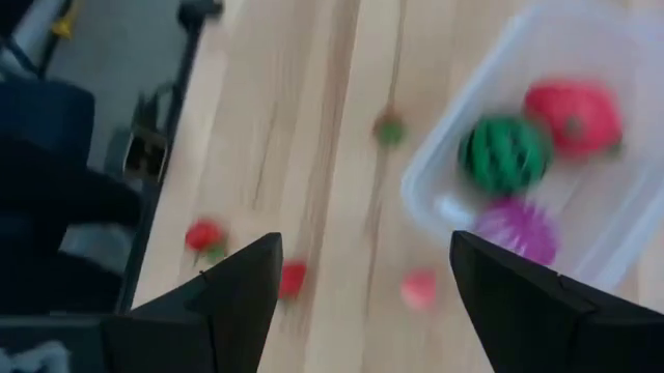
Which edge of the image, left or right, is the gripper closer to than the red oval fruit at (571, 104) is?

left

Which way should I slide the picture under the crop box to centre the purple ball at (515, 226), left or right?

left

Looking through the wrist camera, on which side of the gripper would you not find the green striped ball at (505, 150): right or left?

left

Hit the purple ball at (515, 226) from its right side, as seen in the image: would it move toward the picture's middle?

yes

